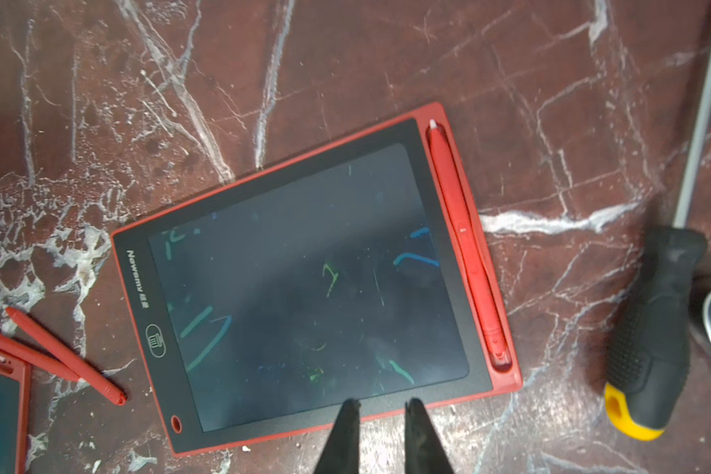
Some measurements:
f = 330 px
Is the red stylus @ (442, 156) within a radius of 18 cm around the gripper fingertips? Yes.
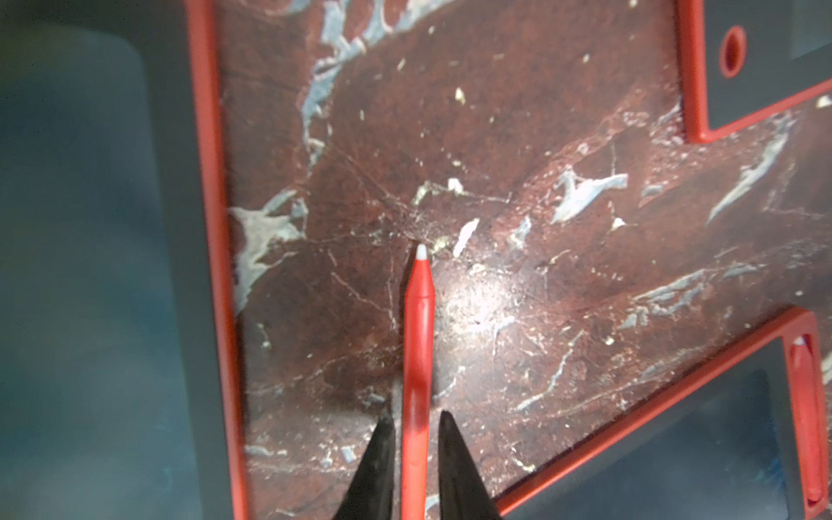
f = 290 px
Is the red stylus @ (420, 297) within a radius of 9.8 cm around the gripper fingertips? Yes.
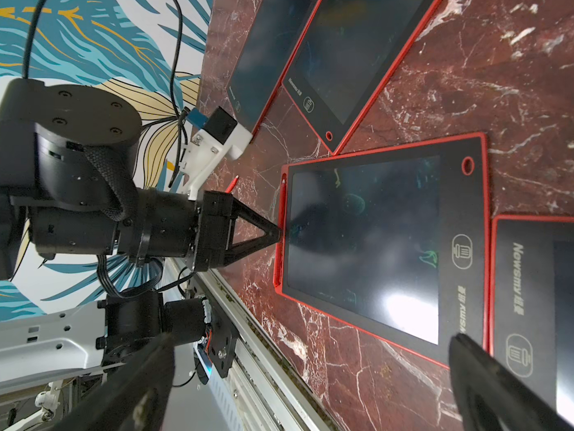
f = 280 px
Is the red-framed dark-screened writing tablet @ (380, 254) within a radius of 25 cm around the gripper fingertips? Yes.
